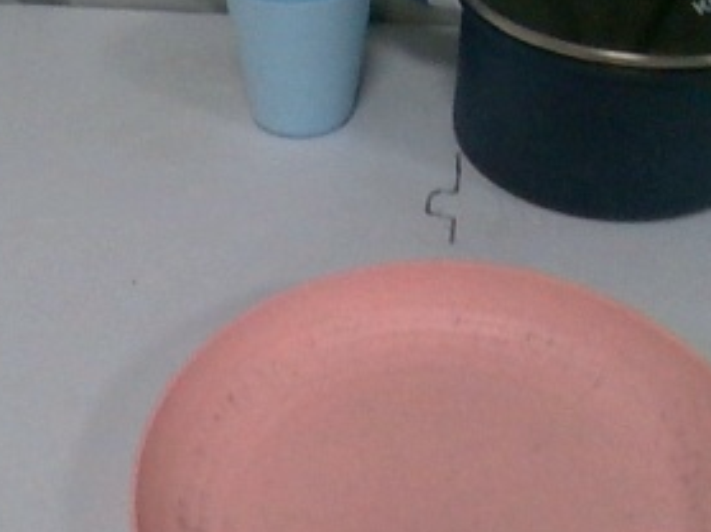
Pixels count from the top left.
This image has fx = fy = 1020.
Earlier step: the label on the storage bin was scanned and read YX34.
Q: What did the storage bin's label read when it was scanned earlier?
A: The storage bin's label read YX34.
Q: how about the pink plate seen at (462, 525), is it farther than 32 in from the camera
Return a boolean.
A: False
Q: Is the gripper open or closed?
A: The gripper can't be seen in this photo, so I can't tell.
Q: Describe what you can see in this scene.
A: A pink plate sits in the foreground on a pale surface, partly cut off by the edge of the photo. Behind it are a light blue cup and a dark blue pot-like container with a metallic rim. There is a thin dark squiggly line on the surface near the container.
Q: Compute the depth of point (342, 271) in camera coordinates. Give it in inches. No need to be exact. Number only.
A: 18
Q: Would you say point (166, 487) is behind point (521, 291), depth-wise, from the camera's view? Return a boolean.
A: False
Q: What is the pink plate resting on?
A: A pale grey-white surface.
